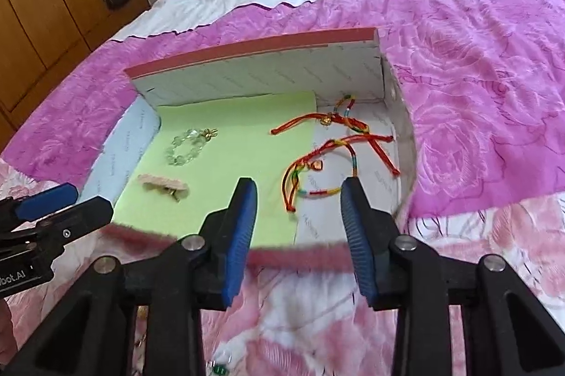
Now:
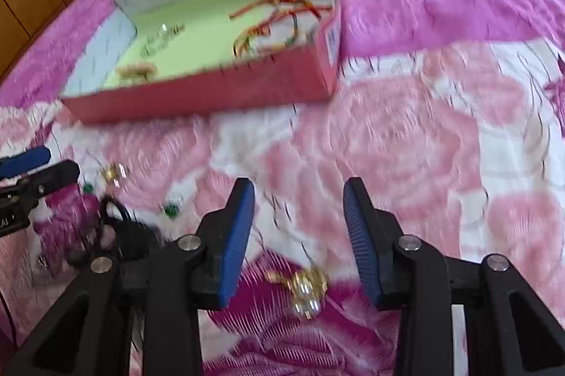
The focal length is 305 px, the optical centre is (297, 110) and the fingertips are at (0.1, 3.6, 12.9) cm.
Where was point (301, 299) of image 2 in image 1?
out of view
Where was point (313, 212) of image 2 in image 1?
out of view
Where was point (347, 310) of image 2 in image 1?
out of view
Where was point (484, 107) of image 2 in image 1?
[546, 276]
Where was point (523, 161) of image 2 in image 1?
out of view
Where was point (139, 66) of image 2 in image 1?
[168, 182]
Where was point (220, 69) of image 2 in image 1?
[279, 248]
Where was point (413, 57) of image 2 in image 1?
[483, 217]
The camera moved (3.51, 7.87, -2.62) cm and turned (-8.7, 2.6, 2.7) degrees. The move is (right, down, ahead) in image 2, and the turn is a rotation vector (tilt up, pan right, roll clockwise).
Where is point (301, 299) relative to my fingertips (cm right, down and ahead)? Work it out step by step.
Same point in image 1: out of view, so can't triangulate
Depth ≈ 12.6 cm
Right of the camera ≈ 0.2 cm
Down from the camera ≈ 9.1 cm
Offset = (right, down, depth) - fingertips = (0.2, 9.1, 12.6) - (0.1, 3.6, 12.9) = (0.1, 5.5, -0.3) cm
Would the fingertips close on that exact spot? no
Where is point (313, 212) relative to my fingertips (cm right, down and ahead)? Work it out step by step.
Same point in image 1: out of view, so can't triangulate
Depth ≈ 15.6 cm
Right of the camera ≈ 0.9 cm
Down from the camera ≈ 5.4 cm
Offset = (right, down, depth) - fingertips = (0.9, 5.4, 15.6) - (0.1, 3.6, 12.9) = (0.8, 1.8, 2.7) cm
Would the fingertips close on that exact spot? no
